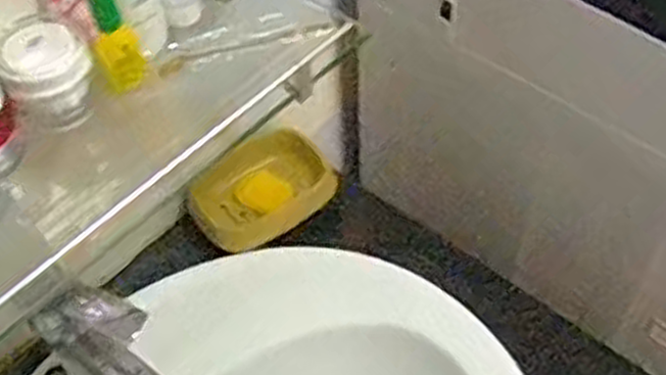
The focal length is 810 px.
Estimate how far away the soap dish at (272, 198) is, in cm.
85.2
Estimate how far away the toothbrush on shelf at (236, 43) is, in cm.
65.1
